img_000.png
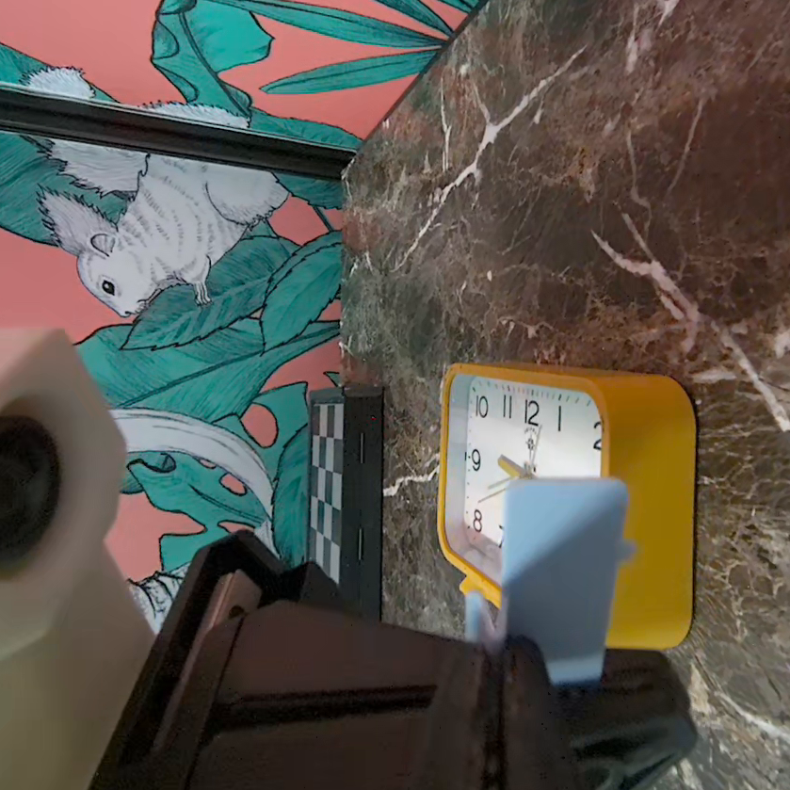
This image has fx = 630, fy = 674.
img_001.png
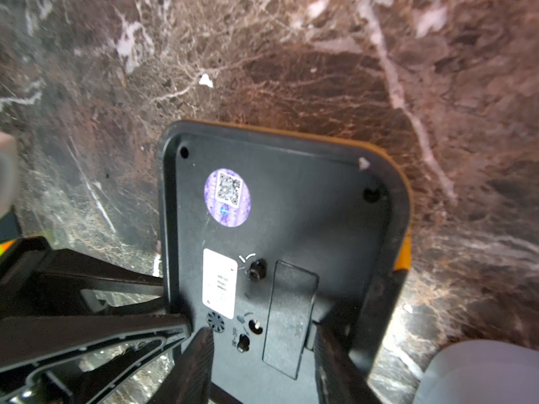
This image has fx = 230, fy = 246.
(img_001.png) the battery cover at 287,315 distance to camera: 98 millimeters
